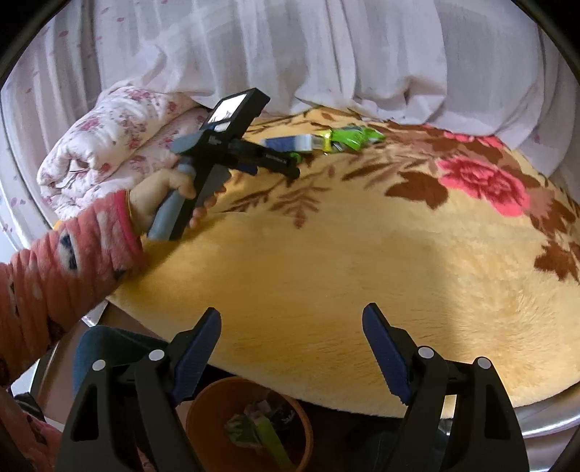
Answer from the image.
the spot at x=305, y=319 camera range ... 0.165m.
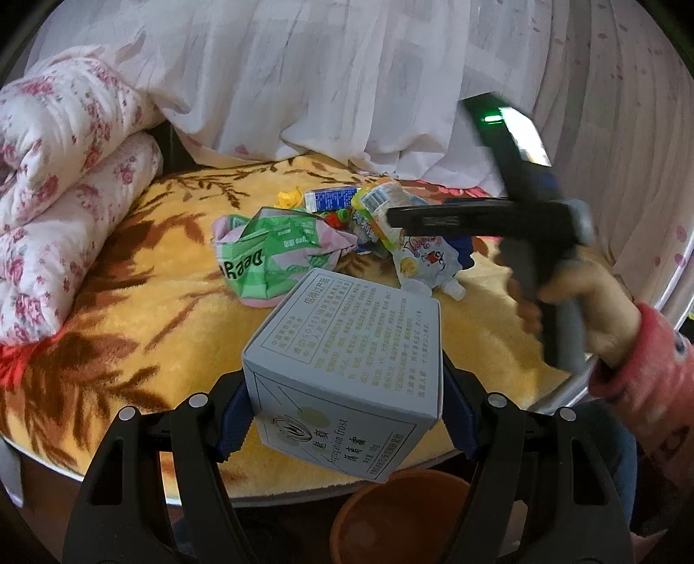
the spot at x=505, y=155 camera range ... 0.131m.
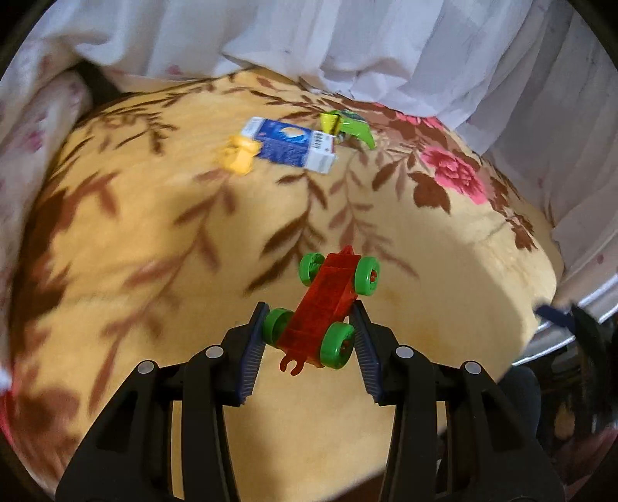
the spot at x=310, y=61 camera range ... 0.352m.
